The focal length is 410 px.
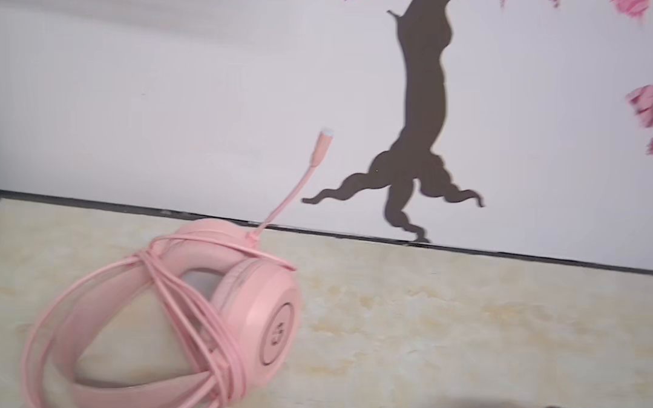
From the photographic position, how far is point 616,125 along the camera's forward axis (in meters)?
0.625

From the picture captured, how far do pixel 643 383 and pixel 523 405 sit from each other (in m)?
0.147

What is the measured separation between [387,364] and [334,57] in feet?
1.089

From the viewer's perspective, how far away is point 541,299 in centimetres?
55.3

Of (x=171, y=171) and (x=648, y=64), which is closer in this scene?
(x=171, y=171)

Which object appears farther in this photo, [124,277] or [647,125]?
[647,125]

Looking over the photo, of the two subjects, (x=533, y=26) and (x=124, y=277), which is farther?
(x=533, y=26)

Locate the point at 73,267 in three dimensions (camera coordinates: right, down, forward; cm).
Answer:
(-27.8, 6.4, 39.6)

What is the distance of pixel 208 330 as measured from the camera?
10.94 inches

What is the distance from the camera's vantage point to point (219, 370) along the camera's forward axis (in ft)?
0.885

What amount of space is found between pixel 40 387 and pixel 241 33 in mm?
404

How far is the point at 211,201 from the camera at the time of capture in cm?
56.4

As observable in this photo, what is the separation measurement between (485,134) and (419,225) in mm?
137

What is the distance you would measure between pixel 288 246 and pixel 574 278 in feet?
1.240

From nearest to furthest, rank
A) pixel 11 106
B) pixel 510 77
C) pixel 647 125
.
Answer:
pixel 11 106, pixel 510 77, pixel 647 125

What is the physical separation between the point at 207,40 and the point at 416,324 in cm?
38.3

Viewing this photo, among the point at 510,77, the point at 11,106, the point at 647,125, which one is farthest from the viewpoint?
the point at 647,125

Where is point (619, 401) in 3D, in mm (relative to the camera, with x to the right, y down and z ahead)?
(265, 177, 439)

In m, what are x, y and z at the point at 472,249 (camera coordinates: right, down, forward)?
(0.205, 0.067, 0.663)

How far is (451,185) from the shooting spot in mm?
621

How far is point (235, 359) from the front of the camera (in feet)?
0.909

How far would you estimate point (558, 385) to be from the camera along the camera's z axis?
17.10 inches

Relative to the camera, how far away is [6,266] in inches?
14.55
